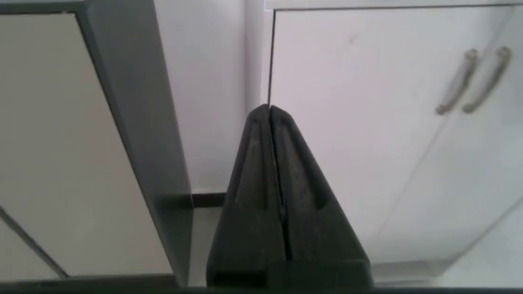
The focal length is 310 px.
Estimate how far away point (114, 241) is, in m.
0.54
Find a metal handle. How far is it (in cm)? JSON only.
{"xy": [504, 53], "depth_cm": 30.6}
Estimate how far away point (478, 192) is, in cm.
50.3
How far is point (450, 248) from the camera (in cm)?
65.5
